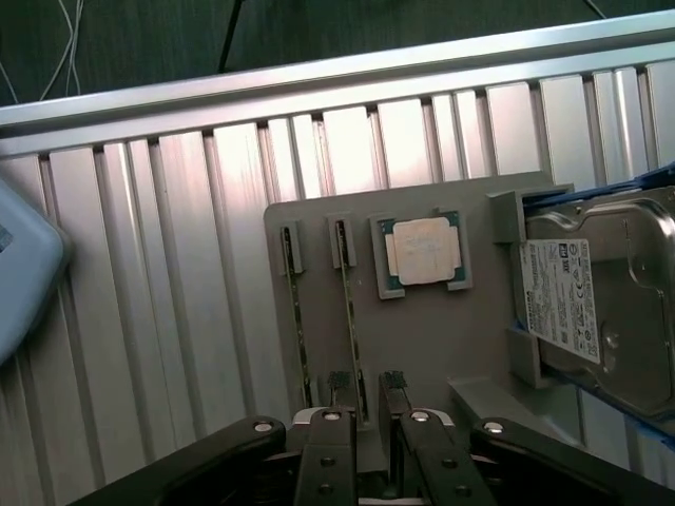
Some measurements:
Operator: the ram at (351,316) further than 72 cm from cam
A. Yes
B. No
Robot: B.
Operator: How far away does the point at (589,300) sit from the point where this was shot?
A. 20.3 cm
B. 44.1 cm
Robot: A.
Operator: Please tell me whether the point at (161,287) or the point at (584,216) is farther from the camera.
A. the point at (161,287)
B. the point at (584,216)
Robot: A.
